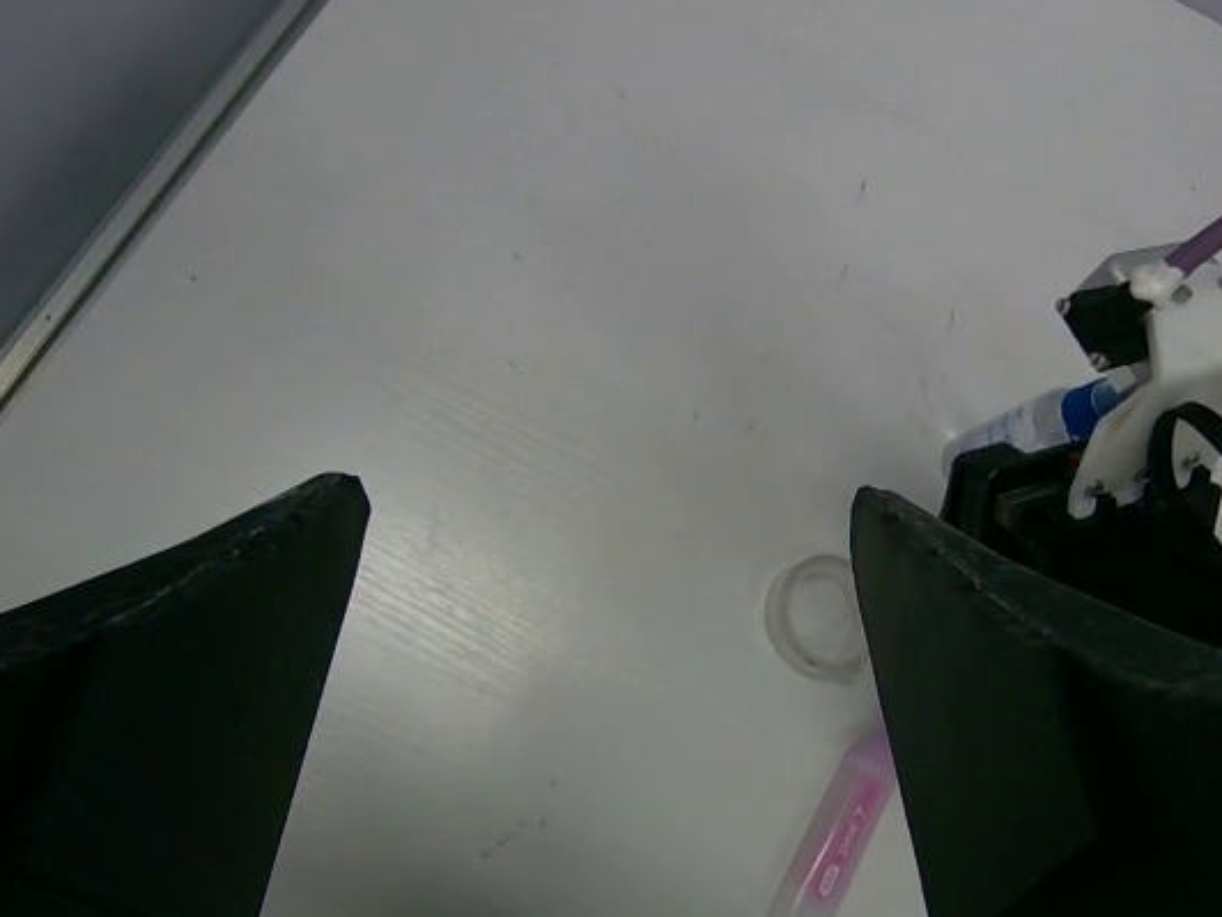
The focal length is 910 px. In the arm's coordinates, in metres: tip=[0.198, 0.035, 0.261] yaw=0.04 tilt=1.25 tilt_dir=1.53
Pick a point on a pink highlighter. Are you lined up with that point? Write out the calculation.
Pink highlighter: pixel (809, 897)
Spot straight below the gripper: (490, 645)
Gap right in the image ≈ 0.139 m
Gap up in the image ≈ -0.099 m
Image right, in the arm's axes = (cos(yaw), sin(yaw)) = (cos(0.04), sin(0.04)) = (0.999, 0.040)
Image up, in the arm's axes = (-sin(yaw), cos(yaw)) = (-0.040, 0.999)
Move = gap right * image right + gap up * image up = 0.139 * (0.999, 0.040) + (-0.099) * (-0.040, 0.999) = (0.143, -0.093) m
New position = tip + move = (0.198, 0.035) + (0.143, -0.093) = (0.341, -0.058) m
Distance to move = sqrt(0.143^2 + (-0.093)^2) = 0.171 m
Lined up (within 0.02 m)? 0.171 >= 0.02, so no
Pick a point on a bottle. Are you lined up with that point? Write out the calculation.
Bottle: pixel (1060, 417)
Spot straight below the gripper: (490, 645)
Gap right in the image ≈ 0.220 m
Gap up in the image ≈ 0.089 m
Image right, in the arm's axes = (cos(yaw), sin(yaw)) = (cos(0.04), sin(0.04)) = (0.999, 0.040)
Image up, in the arm's axes = (-sin(yaw), cos(yaw)) = (-0.040, 0.999)
Move = gap right * image right + gap up * image up = 0.220 * (0.999, 0.040) + 0.089 * (-0.040, 0.999) = (0.216, 0.098) m
New position = tip + move = (0.198, 0.035) + (0.216, 0.098) = (0.414, 0.133) m
Distance to move = sqrt(0.216^2 + 0.098^2) = 0.237 m
Lined up (within 0.02 m)? 0.237 >= 0.02, so no
